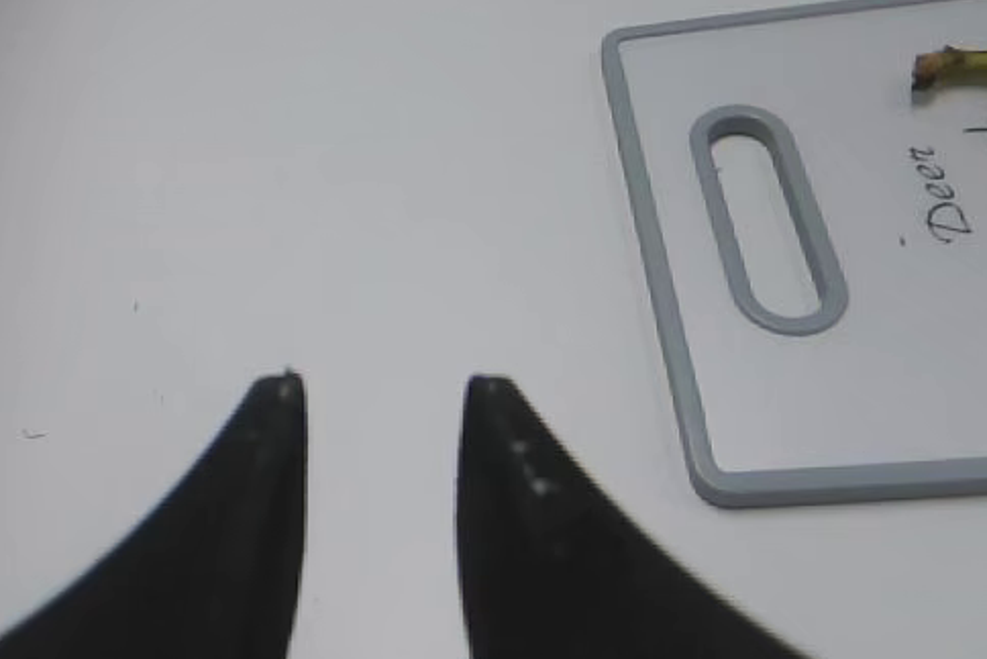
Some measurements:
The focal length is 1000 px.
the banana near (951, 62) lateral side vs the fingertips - Right.
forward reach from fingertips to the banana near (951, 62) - 302 mm.
